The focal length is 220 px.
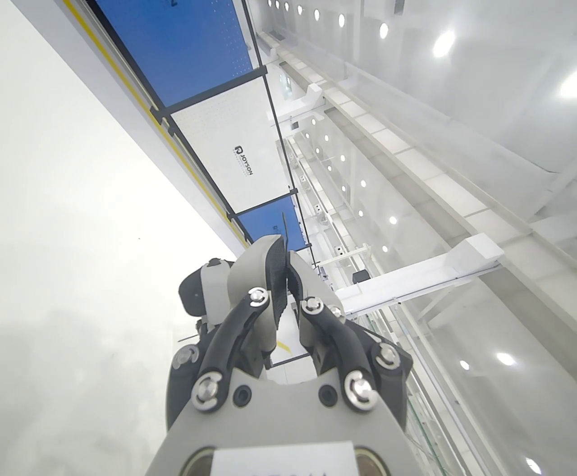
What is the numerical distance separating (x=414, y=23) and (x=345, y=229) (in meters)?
5.294

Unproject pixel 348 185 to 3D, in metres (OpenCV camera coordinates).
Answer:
(2.242, -2.418, 7.305)

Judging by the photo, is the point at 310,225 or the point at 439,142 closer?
the point at 439,142

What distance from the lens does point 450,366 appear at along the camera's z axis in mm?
5166

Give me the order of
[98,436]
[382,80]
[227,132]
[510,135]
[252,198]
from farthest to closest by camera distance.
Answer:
[382,80] > [510,135] > [252,198] > [227,132] > [98,436]

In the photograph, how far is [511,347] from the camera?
3708mm

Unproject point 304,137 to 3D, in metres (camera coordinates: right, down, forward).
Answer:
(0.727, -4.808, 8.495)

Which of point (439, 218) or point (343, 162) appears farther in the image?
point (343, 162)

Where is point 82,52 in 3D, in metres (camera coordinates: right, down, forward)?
(-1.240, -1.207, 1.174)

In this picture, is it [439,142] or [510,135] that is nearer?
[510,135]

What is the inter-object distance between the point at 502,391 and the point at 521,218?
3.494 metres

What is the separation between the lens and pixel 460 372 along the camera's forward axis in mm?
4917

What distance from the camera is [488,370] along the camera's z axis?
4.227m

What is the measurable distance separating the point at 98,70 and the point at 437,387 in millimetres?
7601

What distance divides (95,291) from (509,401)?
6.594 meters

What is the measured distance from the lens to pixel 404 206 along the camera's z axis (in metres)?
5.351

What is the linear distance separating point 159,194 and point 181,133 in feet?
6.582

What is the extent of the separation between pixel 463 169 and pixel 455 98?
4.920 feet

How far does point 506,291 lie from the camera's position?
3.732 metres

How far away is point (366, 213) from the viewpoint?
697.0 centimetres

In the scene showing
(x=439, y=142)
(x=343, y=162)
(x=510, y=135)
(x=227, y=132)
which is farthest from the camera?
(x=343, y=162)

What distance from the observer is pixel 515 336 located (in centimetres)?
361.6

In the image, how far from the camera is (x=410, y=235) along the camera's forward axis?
17.744 ft
